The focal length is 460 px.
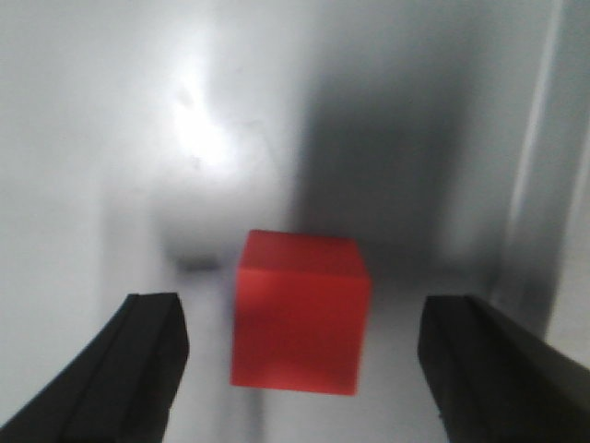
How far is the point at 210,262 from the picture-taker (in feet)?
0.514

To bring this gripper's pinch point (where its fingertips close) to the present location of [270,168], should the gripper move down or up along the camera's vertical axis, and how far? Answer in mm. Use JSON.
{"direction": "up", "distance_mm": 42}

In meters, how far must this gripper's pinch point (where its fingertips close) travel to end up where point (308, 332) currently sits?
0.006

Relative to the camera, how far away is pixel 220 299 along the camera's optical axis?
160 mm

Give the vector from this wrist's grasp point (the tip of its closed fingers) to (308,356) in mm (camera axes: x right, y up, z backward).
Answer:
(3, -11, -3)

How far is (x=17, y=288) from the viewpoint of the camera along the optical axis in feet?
0.532

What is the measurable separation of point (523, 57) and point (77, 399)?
143 mm

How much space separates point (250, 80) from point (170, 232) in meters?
0.057

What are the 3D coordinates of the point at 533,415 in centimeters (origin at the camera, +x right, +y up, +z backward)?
(4.1, -3.6, -7.8)

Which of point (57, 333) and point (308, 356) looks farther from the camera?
point (57, 333)

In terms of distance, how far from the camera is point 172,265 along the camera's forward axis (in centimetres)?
15.8

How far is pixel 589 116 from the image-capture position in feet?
0.459

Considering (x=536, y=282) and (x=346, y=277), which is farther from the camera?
(x=536, y=282)

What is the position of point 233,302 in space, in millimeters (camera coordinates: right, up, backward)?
(-22, -34, -160)

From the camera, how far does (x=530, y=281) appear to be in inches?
6.05

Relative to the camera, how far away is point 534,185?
146mm

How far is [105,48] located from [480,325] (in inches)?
5.12

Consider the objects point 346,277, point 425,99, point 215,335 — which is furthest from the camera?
point 215,335

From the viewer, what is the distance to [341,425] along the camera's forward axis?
17.0 cm

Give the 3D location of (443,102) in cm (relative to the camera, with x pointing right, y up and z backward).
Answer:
(4.6, 3.2, -14.1)

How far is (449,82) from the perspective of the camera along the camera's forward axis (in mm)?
139

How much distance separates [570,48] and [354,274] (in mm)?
93

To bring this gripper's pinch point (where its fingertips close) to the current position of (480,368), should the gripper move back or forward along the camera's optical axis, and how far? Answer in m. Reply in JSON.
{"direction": "back", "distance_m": 0.025}

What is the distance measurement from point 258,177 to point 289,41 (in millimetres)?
43

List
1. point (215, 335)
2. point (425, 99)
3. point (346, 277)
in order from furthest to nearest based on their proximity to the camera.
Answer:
point (215, 335)
point (425, 99)
point (346, 277)

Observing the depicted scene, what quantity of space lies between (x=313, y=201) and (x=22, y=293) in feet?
0.356

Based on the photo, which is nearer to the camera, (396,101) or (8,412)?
(396,101)
